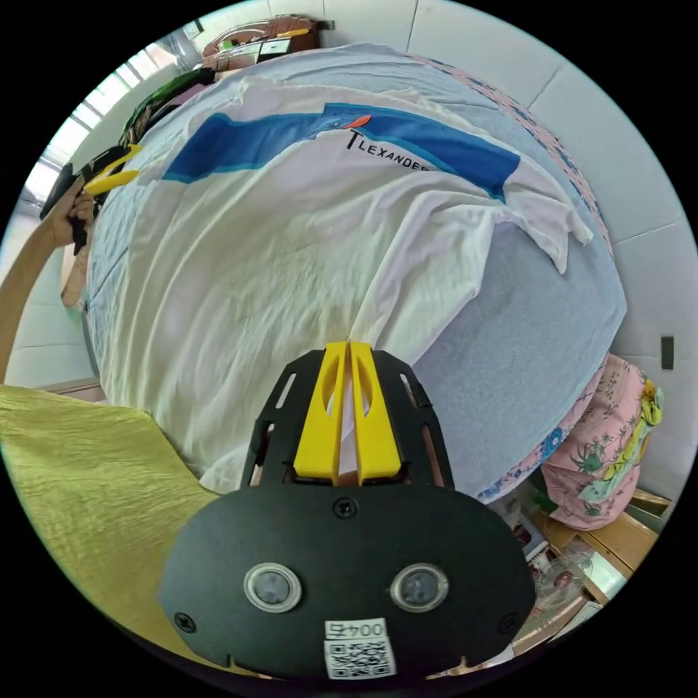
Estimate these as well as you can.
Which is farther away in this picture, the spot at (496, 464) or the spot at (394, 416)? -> the spot at (496, 464)
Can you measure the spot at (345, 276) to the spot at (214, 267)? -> 6.6 in
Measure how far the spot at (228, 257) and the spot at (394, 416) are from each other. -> 10.1 in
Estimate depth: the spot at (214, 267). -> 8.3 in
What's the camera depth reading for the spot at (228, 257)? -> 8.3 in
